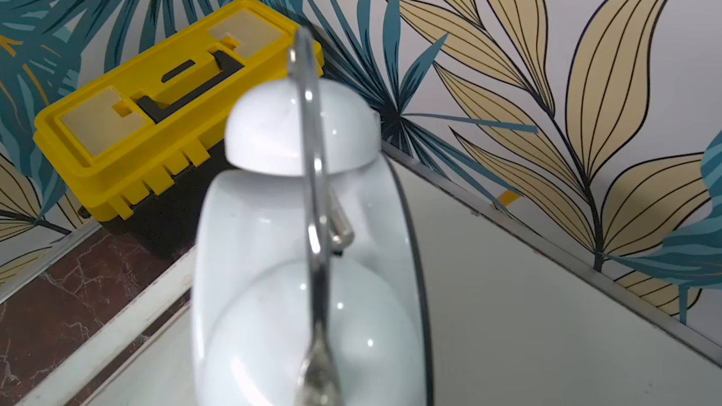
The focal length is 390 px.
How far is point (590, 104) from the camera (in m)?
0.413
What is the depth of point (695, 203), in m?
0.404
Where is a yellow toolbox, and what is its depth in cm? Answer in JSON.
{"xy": [128, 136], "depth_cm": 44.5}
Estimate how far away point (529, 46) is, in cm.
41.8
